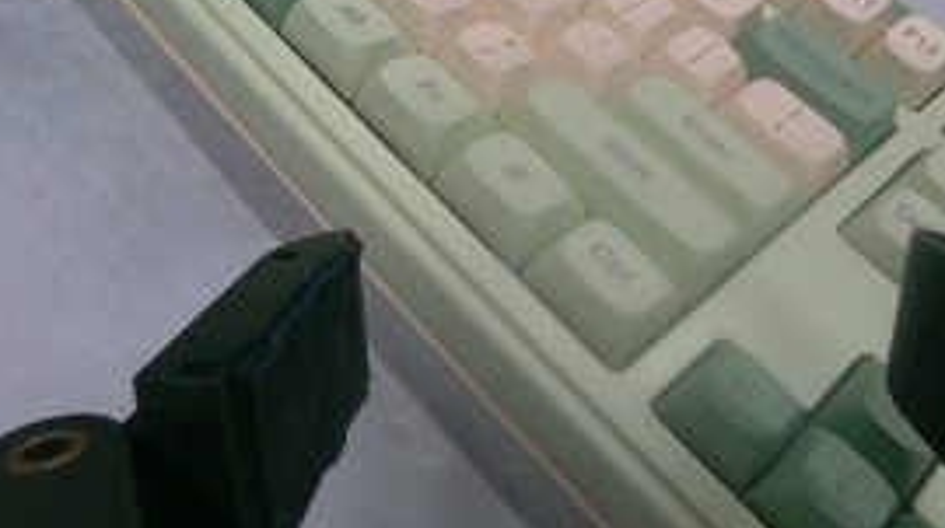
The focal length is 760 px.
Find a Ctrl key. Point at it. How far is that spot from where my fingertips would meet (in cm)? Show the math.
Where the fingertips would meet: at (629, 299), depth ≈ 11.2 cm
Ctrl key: at (593, 277), depth ≈ 12.3 cm
Forward = object depth - fingertip depth = 12.3 - 11.2 = 1.1 cm
Right of the fingertips ≈ -0.5 cm
Down from the fingertips ≈ -0.3 cm
Straight-line distance = √(forward² + right² + down²) = √(1.1² + (-0.5)² + (-0.3)²) = 1.2 cm
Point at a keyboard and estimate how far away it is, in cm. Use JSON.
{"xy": [628, 120], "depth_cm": 14.8}
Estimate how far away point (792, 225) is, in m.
0.147
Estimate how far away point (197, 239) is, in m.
0.140
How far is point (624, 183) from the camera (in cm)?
13.5
